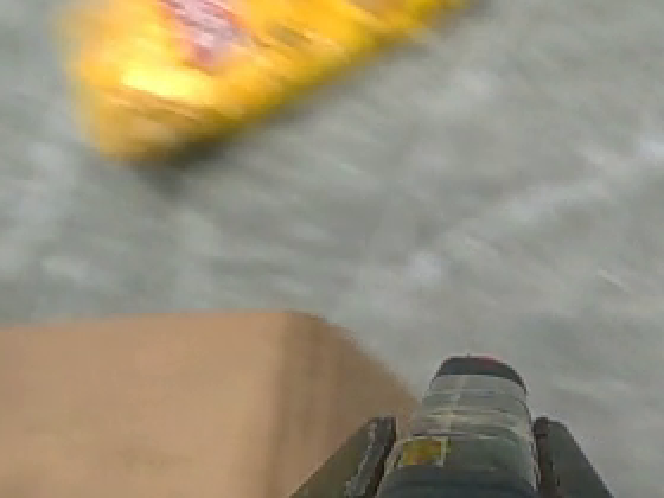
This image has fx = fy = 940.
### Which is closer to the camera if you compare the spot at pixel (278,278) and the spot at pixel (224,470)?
spot at pixel (224,470)

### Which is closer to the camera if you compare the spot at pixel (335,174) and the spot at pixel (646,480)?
spot at pixel (646,480)

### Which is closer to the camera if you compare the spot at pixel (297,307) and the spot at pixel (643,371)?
spot at pixel (643,371)

